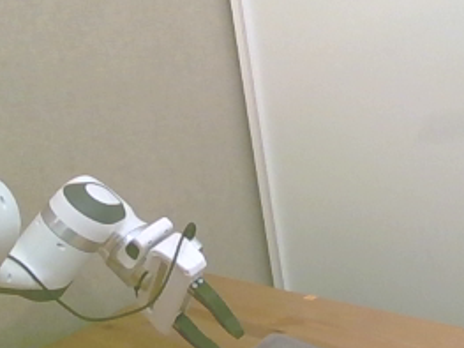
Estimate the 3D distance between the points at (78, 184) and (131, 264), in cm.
13.6
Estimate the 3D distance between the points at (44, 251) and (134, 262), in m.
0.124
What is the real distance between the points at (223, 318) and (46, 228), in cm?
27.0
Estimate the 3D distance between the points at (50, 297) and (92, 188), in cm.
16.4
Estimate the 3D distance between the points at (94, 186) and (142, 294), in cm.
18.8
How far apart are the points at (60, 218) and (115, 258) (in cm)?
11.5
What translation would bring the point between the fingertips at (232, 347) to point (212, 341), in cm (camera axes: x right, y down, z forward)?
-3.3, 0.0, 3.9
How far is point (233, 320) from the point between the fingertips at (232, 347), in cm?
5.4
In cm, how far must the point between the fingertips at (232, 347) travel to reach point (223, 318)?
6.1
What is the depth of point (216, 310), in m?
0.983
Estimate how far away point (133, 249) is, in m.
0.997
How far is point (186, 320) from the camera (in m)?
1.064
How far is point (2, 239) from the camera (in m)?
0.783
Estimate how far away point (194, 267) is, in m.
0.965
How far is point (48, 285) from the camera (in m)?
0.965
